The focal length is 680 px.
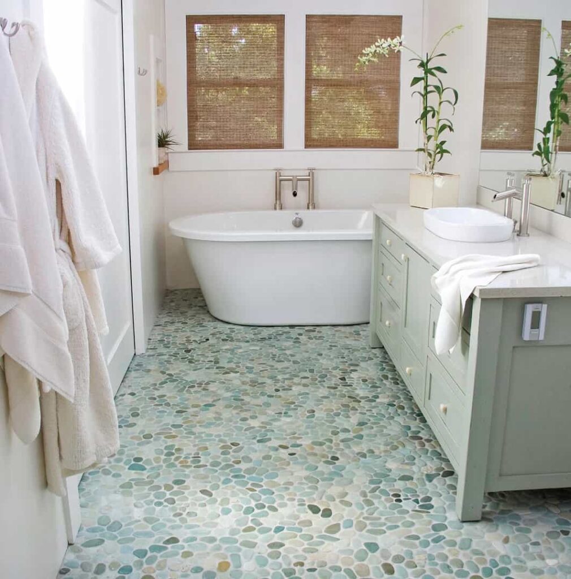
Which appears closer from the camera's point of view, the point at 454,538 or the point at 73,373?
the point at 73,373

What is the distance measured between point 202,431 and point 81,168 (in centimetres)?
145

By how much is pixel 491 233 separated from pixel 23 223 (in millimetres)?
1873

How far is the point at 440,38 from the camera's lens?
4184 millimetres

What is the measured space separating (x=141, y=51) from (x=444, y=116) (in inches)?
75.0

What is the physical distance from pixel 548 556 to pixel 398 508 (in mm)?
485

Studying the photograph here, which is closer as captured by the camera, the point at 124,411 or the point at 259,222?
the point at 124,411

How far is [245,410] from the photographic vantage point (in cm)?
305

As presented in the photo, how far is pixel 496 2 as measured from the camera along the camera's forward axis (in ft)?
11.0

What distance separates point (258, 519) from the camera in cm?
223

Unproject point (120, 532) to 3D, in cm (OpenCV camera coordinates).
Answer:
(-52, 77, 216)

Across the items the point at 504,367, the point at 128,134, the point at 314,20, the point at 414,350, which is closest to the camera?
the point at 504,367

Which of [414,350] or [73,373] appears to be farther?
[414,350]

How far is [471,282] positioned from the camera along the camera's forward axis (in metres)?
2.08

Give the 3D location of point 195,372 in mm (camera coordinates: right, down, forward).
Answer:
(-456, 425, 3482)

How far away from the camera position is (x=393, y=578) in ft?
6.41

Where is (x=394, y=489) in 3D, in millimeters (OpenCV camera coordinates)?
(388, 708, 2424)

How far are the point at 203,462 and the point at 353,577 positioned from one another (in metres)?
0.83

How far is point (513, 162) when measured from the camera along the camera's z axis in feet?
10.7

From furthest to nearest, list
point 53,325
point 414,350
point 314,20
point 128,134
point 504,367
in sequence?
point 314,20 > point 128,134 > point 414,350 > point 504,367 > point 53,325

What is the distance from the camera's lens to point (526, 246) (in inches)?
105

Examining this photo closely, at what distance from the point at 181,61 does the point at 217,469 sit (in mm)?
3203

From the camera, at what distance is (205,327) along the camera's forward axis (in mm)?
4211
